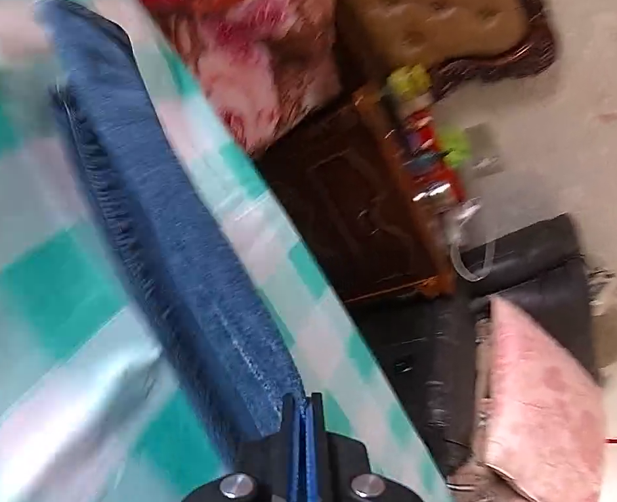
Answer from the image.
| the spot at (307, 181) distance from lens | 98.7 cm |
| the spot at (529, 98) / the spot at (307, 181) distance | 79.8 cm |
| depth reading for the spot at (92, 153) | 20.9 cm |
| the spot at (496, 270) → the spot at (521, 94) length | 58.2 cm |
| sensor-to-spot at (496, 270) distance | 114.3 cm |
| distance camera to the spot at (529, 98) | 111.6 cm |
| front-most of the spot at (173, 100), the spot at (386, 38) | the spot at (173, 100) |
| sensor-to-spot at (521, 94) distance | 112.0 cm |
